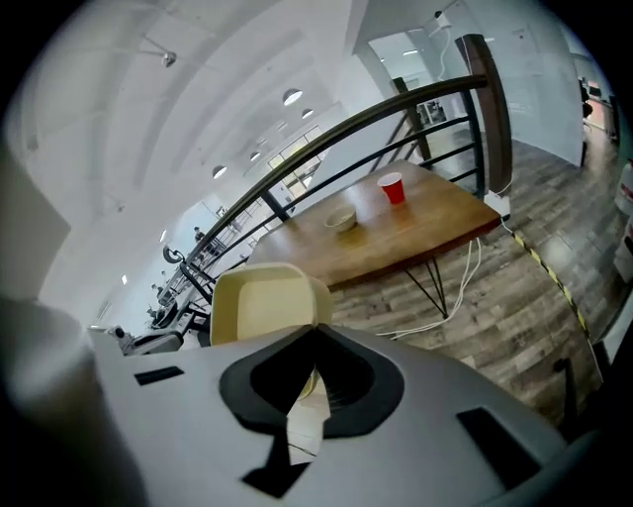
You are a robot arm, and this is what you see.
the counter @ (x=415, y=238) camera depth ... 305 millimeters.
point (x=217, y=229) z distance from camera ... 1095 millimeters.
the cream dish @ (x=260, y=302) depth ... 179 millimeters.
distant one of point (x=338, y=115), the red cup @ (x=391, y=188) ... Point (x=338, y=115).
